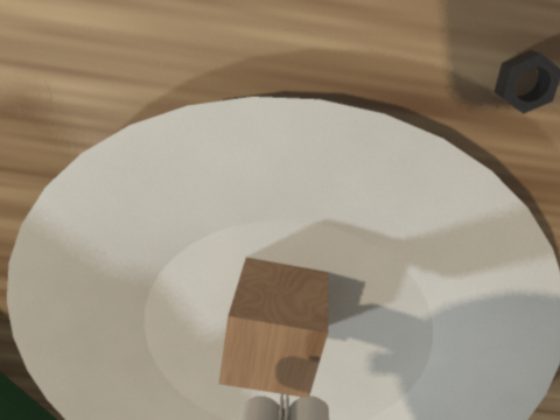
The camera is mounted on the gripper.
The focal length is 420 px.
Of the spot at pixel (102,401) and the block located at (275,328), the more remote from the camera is the spot at pixel (102,401).
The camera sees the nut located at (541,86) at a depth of 0.101 m.
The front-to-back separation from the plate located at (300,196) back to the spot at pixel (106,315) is 0.029 m.
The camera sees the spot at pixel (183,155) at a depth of 0.112 m.
